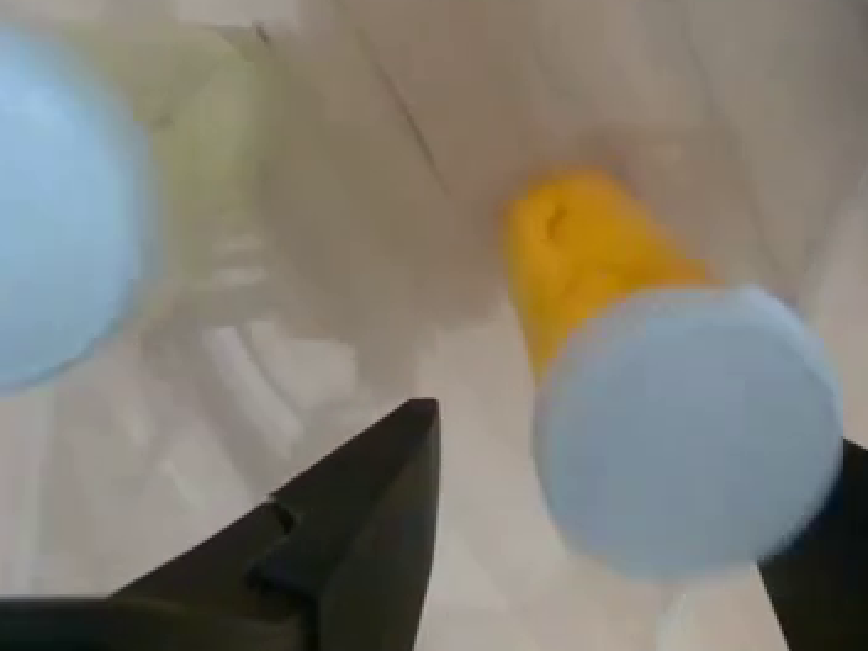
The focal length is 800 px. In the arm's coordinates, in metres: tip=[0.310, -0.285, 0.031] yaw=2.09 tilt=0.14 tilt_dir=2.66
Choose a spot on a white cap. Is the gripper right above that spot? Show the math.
White cap: pixel (689, 440)
Where the gripper would land: (599, 427)
Offset right in the image: about 0.000 m
Offset up in the image: about 0.015 m
Image right, in the arm's axes = (cos(yaw), sin(yaw)) = (cos(2.09), sin(2.09)) = (-0.496, 0.868)
Image up, in the arm's axes = (-sin(yaw), cos(yaw)) = (-0.868, -0.496)
Move = offset right * image right + offset up * image up = 0.000 * (-0.496, 0.868) + 0.015 * (-0.868, -0.496) = (-0.013, -0.007) m
New position = tip + move = (0.310, -0.285) + (-0.013, -0.007) = (0.297, -0.292) m
Length of the move = sqrt((-0.013)^2 + (-0.007)^2) = 0.015 m
Lined up (within 0.02 m)? 0.015 < 0.02, so yes
